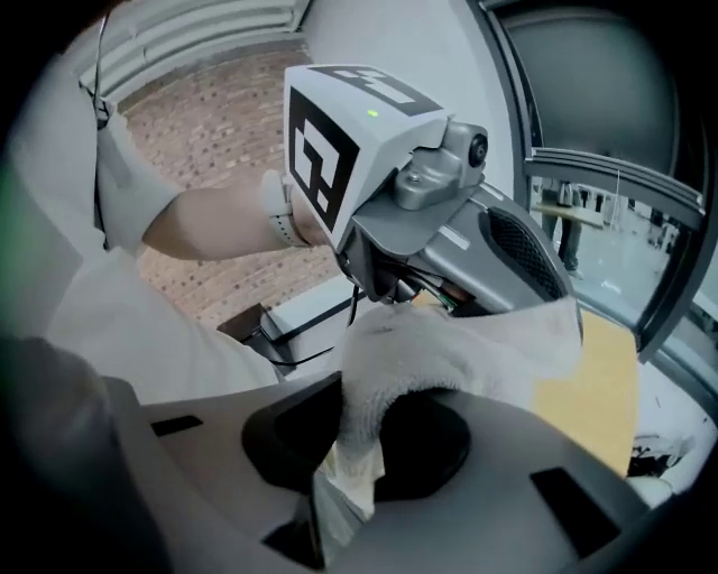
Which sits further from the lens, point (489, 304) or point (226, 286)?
point (226, 286)
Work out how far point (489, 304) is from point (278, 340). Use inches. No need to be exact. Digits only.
57
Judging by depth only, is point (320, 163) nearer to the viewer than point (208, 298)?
yes
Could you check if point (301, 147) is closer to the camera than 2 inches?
no
